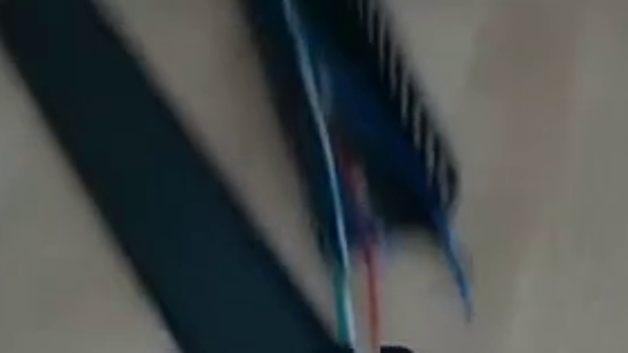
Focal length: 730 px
1. How far does the point at <273, 61> lie from the point of view of this shot?
Depth: 34 centimetres.
2. From this vantage point, how far off is the point at <541, 79>?
It's roughly 34 centimetres from the lens.
3. What's the range from the camera to the point at <473, 66>?
Close to 35 centimetres.
4. Estimate how far from the lens the point at <512, 122> is.
I'd say 33 centimetres.
5. Give me the direct distance from the point at <408, 122> to the point at <237, 183>.
Just about 8 centimetres.
